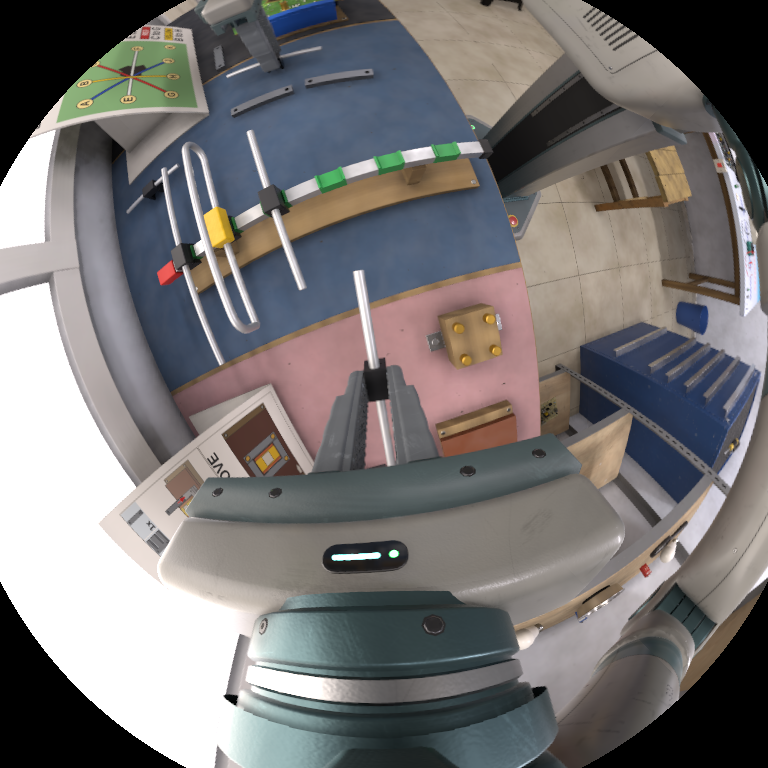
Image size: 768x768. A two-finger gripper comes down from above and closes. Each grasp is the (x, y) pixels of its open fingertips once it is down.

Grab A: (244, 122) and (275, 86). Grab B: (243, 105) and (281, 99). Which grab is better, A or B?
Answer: A

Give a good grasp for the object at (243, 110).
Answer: [[260, 90], [264, 114]]

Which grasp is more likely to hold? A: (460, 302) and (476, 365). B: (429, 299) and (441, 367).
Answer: A

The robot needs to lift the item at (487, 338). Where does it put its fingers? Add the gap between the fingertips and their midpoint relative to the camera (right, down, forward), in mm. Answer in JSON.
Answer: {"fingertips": [[438, 344], [499, 325]], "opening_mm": 87, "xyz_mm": [109, -62, 312]}

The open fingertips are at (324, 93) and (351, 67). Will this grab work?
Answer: Yes

